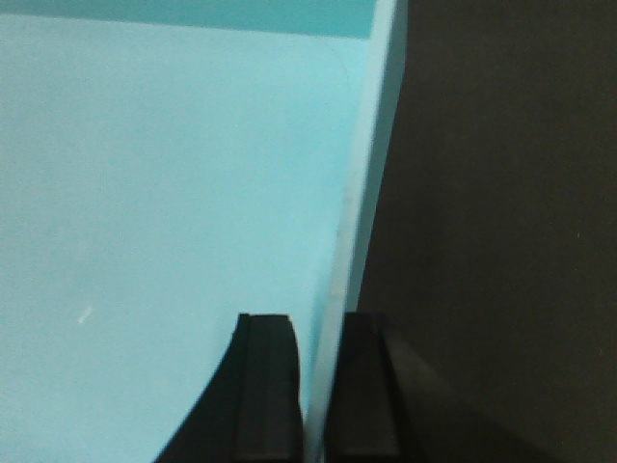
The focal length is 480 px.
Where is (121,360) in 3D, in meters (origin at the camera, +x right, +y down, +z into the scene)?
(-0.080, 0.062, 0.208)

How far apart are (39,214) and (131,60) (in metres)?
0.09

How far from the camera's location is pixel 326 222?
204 millimetres

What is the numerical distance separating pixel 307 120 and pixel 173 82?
0.216 feet

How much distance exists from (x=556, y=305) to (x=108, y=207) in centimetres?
41.2

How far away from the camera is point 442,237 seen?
1.673 ft

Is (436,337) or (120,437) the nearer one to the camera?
(120,437)

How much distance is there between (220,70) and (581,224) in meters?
0.43

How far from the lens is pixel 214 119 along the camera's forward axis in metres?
0.22

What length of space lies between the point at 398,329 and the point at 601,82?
396mm

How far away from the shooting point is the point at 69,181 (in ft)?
0.74

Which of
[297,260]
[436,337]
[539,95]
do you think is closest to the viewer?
[297,260]

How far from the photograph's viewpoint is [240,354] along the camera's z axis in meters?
0.10

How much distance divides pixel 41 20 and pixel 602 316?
1.605 feet

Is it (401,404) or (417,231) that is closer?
(401,404)

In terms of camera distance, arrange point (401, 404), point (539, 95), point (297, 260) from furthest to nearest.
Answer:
point (539, 95), point (297, 260), point (401, 404)

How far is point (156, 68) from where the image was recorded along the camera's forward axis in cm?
22.3

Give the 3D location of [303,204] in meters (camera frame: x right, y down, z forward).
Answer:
(-0.001, -0.006, 0.207)

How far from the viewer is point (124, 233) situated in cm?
21.6

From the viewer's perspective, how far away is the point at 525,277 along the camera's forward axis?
472 millimetres

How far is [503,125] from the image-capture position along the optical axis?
564mm

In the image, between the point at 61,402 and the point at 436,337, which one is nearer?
the point at 61,402

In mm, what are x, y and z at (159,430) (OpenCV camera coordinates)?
(-62, 90, 203)
